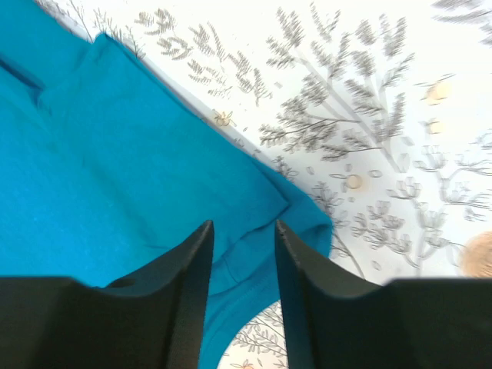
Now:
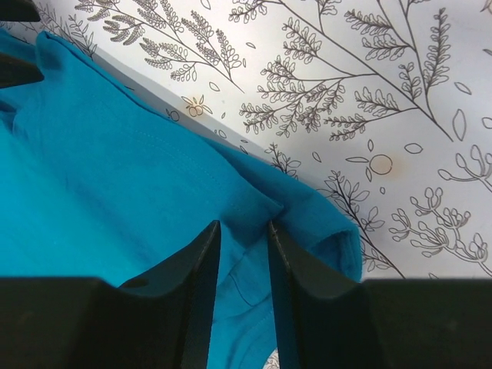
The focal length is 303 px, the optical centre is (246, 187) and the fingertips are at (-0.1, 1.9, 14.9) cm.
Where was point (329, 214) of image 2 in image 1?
[315, 212]
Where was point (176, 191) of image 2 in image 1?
[192, 181]
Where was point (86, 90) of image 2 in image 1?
[129, 86]
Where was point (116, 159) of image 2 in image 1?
[141, 147]
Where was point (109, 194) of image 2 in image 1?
[124, 176]
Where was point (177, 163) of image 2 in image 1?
[201, 158]
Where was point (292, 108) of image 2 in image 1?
[299, 134]
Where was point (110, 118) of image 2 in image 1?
[145, 113]
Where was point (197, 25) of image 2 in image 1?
[240, 62]
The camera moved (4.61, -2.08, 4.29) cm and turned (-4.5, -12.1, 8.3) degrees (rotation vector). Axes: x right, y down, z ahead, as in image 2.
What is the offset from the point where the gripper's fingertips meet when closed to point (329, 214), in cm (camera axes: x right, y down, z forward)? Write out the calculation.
Match in image 1: (315, 212)
Lens distortion: small
Corrected for the turn = (315, 212) rotated by (4.5, 12.1, -8.3) degrees = (388, 173)
Shift in x = 388 - 329 = 59 px
Pixels from centre = 388 - 246 = 142 px
Depth = (focal length × move right - pixels from centre × move ahead) / shift = (303 × 4.61 - 142 × 4.29) / 59 = (1396.83 - 609.18) / 59 = 787.65 / 59 = 13.3 cm
Right of the camera = (x - centre x) × depth / focal length = (329 - 246) × 13.3 / 303 = 3.6 cm
Down from the camera = (y - centre y) × depth / focal length = (214 - 187) × 13.3 / 303 = 1.2 cm
Offset = (right, down, depth) - fingertips = (3.6, 1.2, 13.3) - (-0.1, 1.9, 14.9) = (3.7, -0.7, -1.6) cm
Between the fingers? maybe
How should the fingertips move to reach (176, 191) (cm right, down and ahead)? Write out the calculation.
Match in image 1: (192, 181)
Lens distortion: small
Corrected for the turn = (192, 181) rotated by (4.5, 12.1, -8.3) degrees = (254, 161)
Shift in x = 254 - 176 = 78 px
Pixels from centre = 254 - 246 = 8 px
Depth = (focal length × move right - pixels from centre × move ahead) / shift = (303 × 4.61 - 8 × 4.29) / 78 = (1396.83 - 34.32) / 78 = 1362.51 / 78 = 17.5 cm
Right of the camera = (x - centre x) × depth / focal length = (176 - 246) × 17.5 / 303 = -4.0 cm
Down from the camera = (y - centre y) × depth / focal length = (191 - 187) × 17.5 / 303 = 0.2 cm
Offset = (right, down, depth) - fingertips = (-4.0, 0.2, 17.5) - (-0.1, 1.9, 14.9) = (-3.9, -1.7, 2.6) cm
Between the fingers? no
